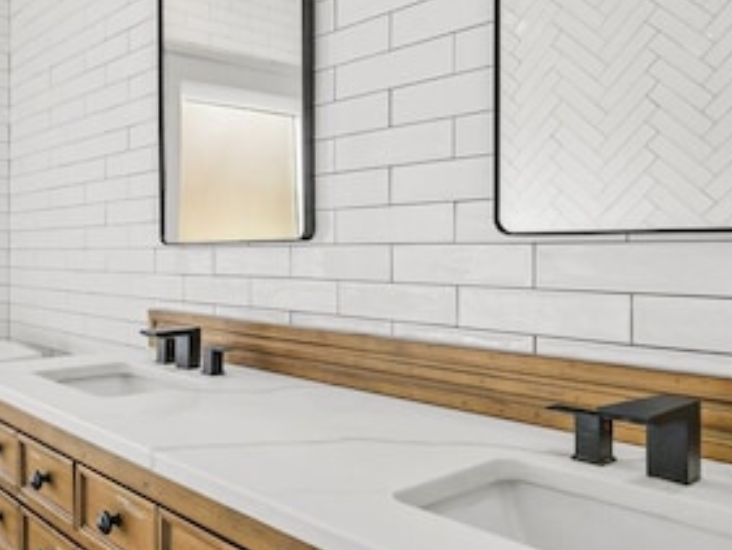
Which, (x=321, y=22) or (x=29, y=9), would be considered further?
(x=29, y=9)

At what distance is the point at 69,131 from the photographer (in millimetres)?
2935

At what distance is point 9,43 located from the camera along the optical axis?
3.40 m

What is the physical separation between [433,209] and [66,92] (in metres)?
1.97

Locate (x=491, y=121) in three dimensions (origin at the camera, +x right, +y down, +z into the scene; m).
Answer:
(0.23, -0.30, 1.56)

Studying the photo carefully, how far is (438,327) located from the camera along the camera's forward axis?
5.42 feet

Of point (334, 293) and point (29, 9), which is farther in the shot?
point (29, 9)

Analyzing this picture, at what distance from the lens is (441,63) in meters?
1.63

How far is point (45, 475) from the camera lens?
1.55 meters

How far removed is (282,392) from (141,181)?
1.12m

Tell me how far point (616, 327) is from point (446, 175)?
457 mm

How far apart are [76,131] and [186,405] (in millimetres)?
1751

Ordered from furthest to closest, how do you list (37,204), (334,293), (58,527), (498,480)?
(37,204) → (334,293) → (58,527) → (498,480)

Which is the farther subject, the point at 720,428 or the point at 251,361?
the point at 251,361

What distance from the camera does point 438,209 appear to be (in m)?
1.65

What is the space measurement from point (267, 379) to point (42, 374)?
0.61m

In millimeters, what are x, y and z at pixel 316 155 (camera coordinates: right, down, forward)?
(-133, -300, 1908)

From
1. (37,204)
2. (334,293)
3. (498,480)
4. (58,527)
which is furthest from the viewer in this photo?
(37,204)

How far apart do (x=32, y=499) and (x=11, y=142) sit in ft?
7.57

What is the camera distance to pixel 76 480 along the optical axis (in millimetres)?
1436

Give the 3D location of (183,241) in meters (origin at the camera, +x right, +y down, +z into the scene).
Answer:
(-0.56, -0.10, 2.27)

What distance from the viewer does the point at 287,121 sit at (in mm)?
1957

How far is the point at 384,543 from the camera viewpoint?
2.85 feet
